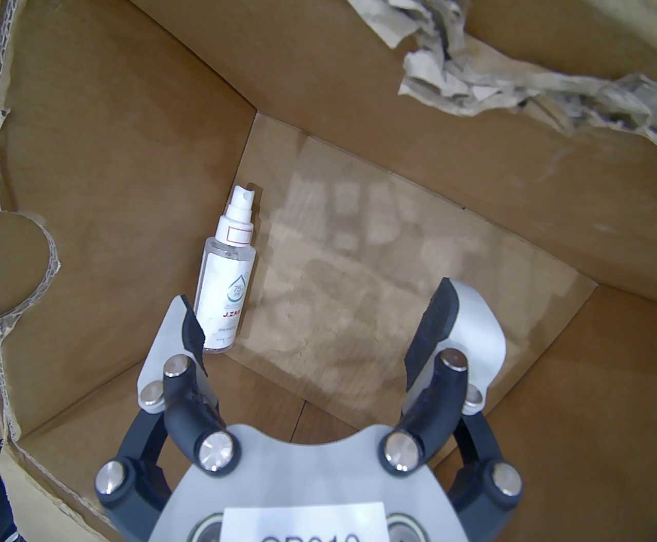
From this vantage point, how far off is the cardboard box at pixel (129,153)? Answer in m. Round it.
0.11
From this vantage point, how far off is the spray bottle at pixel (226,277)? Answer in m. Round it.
0.19
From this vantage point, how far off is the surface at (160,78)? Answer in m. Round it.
0.11
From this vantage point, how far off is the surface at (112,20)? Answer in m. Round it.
0.08
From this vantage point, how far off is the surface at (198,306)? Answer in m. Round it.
0.21
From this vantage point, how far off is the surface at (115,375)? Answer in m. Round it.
0.18
